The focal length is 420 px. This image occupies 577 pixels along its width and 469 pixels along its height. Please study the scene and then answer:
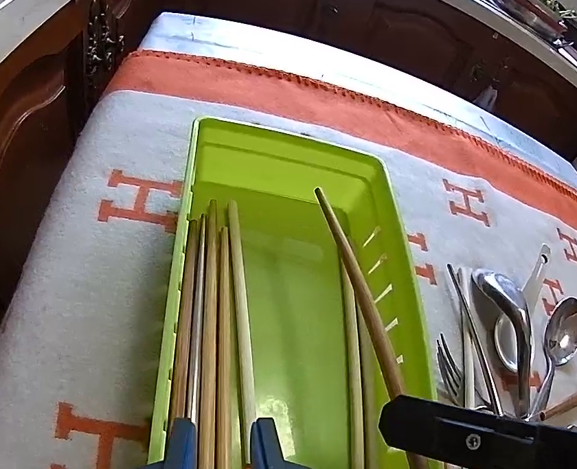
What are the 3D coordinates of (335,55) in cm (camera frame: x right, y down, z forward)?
(6.3, -21.9, 48.1)

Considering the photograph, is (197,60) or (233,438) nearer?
(233,438)

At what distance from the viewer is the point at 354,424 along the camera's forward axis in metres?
0.19

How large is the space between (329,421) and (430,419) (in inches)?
3.00

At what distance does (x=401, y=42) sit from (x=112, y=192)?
2.656 feet

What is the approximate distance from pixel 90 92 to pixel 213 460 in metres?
0.45

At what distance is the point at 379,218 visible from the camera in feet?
0.81

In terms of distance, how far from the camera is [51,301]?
18.2cm

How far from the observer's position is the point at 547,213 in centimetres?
42.5

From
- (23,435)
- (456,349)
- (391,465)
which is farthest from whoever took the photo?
(456,349)

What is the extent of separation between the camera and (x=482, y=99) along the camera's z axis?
2.999 feet

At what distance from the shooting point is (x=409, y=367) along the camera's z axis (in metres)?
0.18

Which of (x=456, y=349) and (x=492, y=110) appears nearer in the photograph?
(x=456, y=349)

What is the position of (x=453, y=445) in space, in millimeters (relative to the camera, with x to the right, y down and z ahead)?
(55, 63, 115)

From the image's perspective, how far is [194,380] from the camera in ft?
0.57

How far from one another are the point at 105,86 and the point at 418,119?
0.37 metres

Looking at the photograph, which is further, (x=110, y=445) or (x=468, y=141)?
(x=468, y=141)

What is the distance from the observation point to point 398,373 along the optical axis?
164 mm

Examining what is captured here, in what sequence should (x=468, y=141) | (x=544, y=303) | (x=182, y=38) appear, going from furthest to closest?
(x=468, y=141) > (x=182, y=38) > (x=544, y=303)

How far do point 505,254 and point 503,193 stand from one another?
0.10m

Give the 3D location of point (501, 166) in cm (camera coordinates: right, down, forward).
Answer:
(24.5, -8.8, 43.9)

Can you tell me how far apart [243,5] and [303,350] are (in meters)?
0.79

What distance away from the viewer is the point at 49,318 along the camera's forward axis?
0.17 m
